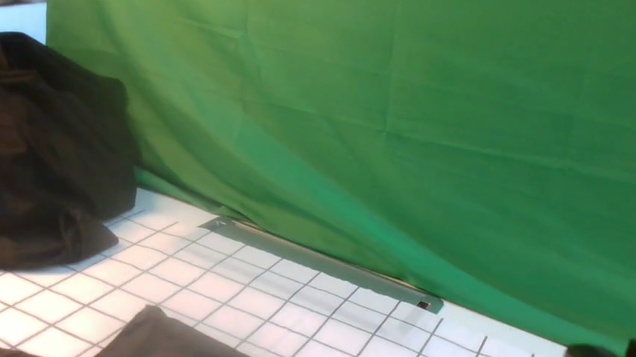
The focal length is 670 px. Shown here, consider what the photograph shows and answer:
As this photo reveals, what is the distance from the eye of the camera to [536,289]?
68.0 centimetres

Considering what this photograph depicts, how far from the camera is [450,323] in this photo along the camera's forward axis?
0.68m

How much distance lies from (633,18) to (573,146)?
123 mm

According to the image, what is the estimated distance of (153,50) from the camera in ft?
2.76

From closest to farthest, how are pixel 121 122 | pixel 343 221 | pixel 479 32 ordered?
pixel 479 32 < pixel 343 221 < pixel 121 122

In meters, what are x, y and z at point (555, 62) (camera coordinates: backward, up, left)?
(-0.619, 0.107, -0.220)

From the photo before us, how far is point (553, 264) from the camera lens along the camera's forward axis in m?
0.67

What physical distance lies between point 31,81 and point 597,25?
59.2 cm

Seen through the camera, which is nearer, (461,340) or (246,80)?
(461,340)

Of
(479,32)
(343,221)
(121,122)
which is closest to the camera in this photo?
(479,32)

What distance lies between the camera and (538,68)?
0.63m

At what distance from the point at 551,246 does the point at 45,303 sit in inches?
18.95

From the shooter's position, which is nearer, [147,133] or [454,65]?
[454,65]

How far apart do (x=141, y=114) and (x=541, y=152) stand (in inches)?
19.53

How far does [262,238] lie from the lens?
79.0 cm

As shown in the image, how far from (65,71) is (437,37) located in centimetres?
45.2

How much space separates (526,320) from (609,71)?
10.43 inches

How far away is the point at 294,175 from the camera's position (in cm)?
77.7

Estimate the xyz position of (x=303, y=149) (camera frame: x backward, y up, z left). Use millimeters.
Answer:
(-773, 32, 16)

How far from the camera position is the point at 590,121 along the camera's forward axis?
0.62 m

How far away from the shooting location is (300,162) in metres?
0.78

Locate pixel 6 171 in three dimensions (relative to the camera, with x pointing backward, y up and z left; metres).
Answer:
(-0.699, 0.006, 0.306)

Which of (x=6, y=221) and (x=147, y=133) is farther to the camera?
(x=147, y=133)
